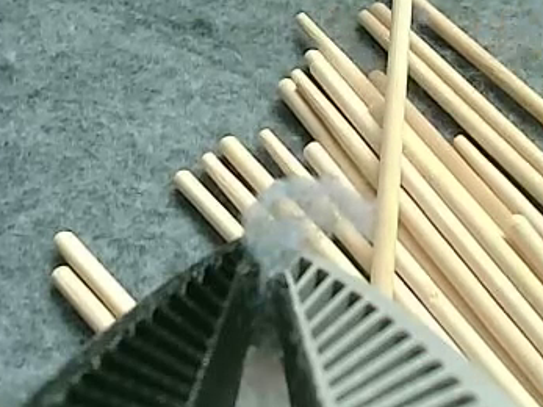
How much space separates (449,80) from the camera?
0.672 feet

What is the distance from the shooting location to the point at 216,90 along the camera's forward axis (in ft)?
0.693

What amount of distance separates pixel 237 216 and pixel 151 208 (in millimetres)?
24

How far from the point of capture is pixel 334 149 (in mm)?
195

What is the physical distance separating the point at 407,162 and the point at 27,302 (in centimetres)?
10.5

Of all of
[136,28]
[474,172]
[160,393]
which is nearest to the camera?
[160,393]

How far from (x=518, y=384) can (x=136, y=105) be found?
0.128m

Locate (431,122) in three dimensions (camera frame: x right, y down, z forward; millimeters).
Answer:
(46, -23, 202)

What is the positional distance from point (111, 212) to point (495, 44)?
0.417 ft

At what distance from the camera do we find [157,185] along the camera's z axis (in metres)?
0.198

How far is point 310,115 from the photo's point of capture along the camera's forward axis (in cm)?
20.0

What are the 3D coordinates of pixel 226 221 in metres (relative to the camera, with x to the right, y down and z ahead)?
(-0.012, 0.005, 0.188)

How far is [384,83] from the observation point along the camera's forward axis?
0.669 ft

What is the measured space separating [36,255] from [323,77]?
0.304 ft

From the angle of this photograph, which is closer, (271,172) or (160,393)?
(160,393)

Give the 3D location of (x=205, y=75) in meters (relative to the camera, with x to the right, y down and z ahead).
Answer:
(-0.020, -0.039, 0.213)

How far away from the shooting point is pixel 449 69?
8.11 inches

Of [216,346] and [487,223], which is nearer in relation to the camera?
[216,346]

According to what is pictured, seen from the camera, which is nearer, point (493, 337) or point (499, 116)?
point (493, 337)

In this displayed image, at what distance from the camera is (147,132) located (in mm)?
205

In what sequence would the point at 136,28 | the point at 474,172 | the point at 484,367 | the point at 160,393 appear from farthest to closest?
the point at 136,28 → the point at 474,172 → the point at 484,367 → the point at 160,393

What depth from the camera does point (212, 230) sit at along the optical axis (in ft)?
0.628

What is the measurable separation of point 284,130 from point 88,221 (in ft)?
0.196
